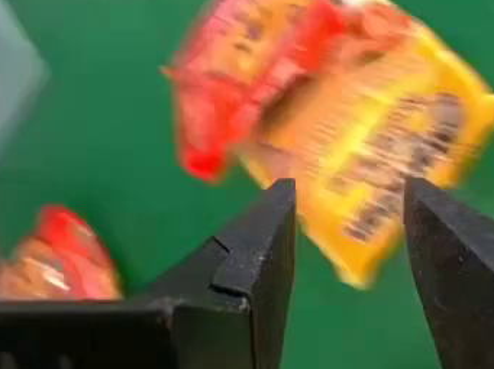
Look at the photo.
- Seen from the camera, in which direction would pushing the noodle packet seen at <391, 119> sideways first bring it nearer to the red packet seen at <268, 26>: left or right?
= left
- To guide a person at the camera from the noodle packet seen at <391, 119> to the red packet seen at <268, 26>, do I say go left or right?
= left
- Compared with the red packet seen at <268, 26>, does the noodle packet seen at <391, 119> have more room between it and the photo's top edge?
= yes
